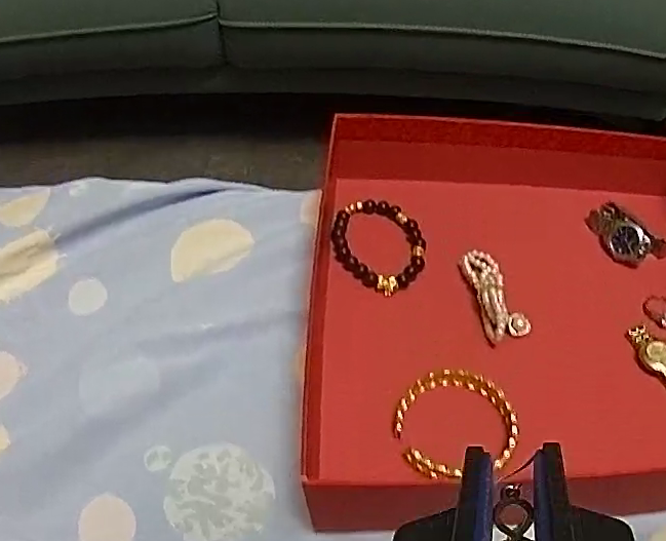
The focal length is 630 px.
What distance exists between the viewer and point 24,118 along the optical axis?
4.140 ft

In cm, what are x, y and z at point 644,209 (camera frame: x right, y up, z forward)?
(20.8, 4.4, 39.2)

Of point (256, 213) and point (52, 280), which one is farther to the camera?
point (256, 213)

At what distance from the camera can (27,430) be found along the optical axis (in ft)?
0.923

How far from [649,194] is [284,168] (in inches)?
29.65

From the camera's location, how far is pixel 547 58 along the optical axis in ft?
2.648

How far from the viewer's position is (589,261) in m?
0.359

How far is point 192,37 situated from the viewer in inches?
33.71

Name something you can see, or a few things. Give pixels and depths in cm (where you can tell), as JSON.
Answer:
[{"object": "pale blue cloth", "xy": [33, 340], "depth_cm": 33.1}, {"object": "shallow square red tray", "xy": [566, 495]}, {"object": "pearl strand", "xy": [495, 298]}, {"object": "dark beaded bracelet", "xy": [378, 247]}, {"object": "small ring", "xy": [661, 306]}, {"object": "twisted gold bangle", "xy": [458, 417]}]

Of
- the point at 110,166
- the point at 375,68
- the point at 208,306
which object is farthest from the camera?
the point at 110,166

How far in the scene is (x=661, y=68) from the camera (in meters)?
0.795

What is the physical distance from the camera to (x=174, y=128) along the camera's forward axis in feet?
3.883

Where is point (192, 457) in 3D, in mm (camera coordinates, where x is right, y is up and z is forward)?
(-68, -83, 280)

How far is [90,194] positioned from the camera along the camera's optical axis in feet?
1.347

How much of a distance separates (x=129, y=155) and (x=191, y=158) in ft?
0.418

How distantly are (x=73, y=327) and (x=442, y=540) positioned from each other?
29.4 centimetres

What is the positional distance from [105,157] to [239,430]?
973 millimetres

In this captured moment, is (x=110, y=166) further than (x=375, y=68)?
Yes
